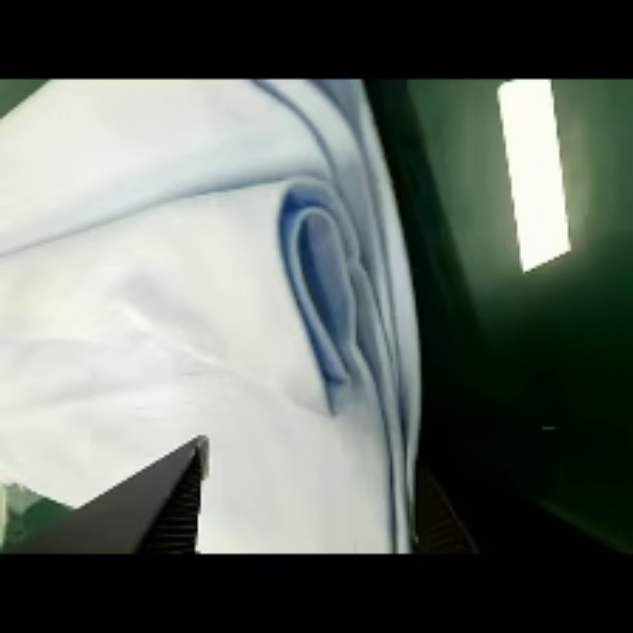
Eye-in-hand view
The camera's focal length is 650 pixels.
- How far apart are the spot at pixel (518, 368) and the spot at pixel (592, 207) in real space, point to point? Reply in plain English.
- ~44 mm
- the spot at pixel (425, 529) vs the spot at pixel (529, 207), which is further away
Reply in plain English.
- The spot at pixel (425, 529) is deeper.
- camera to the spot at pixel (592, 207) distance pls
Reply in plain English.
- Roughly 137 mm from the viewpoint.
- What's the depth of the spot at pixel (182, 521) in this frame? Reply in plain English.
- That's 173 mm.
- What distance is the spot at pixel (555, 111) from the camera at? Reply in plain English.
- Maybe 135 mm.
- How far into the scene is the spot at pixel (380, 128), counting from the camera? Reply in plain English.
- The depth is 163 mm.
